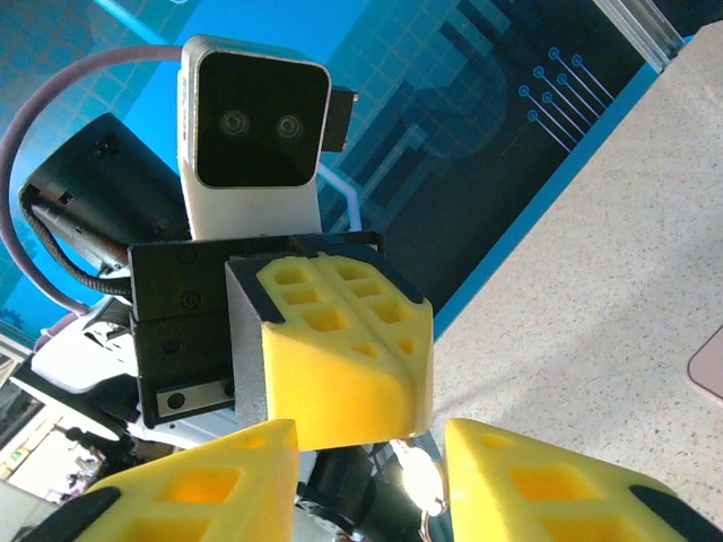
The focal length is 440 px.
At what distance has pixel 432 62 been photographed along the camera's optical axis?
697mm

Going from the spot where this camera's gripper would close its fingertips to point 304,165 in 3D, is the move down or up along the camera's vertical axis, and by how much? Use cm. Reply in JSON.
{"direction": "up", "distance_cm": 7.4}

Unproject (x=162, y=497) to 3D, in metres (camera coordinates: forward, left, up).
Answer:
(0.065, 0.030, -0.033)

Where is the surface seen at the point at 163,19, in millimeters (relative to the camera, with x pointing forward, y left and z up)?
(631, 288, 369)

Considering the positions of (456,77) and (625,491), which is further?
(456,77)

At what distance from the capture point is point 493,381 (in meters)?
0.56

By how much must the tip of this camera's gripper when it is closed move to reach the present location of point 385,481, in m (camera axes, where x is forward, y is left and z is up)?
(0.461, -0.027, -0.225)

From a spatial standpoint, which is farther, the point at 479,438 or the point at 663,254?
the point at 663,254

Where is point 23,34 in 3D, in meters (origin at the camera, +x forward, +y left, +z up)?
(0.611, 0.473, 0.336)

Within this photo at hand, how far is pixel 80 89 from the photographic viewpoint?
642 millimetres

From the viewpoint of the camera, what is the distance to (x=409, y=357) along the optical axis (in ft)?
0.34

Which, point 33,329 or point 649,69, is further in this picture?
point 33,329

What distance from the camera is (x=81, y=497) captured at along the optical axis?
63 millimetres

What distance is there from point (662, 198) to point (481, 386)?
0.31 meters

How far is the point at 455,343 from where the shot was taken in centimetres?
68.5

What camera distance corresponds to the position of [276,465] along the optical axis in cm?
7.7

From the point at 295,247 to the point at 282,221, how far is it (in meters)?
0.02

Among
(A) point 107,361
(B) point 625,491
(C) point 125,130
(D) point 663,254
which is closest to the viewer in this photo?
(B) point 625,491

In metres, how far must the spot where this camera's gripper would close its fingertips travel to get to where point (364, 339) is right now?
0.02

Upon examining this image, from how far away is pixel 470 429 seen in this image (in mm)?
82

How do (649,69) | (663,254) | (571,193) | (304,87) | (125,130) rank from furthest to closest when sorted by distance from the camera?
1. (649,69)
2. (571,193)
3. (663,254)
4. (125,130)
5. (304,87)

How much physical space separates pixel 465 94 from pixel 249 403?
708 millimetres

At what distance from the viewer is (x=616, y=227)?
54.5 cm

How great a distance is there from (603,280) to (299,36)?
0.55 metres

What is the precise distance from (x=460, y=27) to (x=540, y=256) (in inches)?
14.95

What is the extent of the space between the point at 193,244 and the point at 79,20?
0.68m

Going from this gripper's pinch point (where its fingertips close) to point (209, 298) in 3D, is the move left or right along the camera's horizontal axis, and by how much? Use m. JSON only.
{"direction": "left", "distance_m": 0.053}
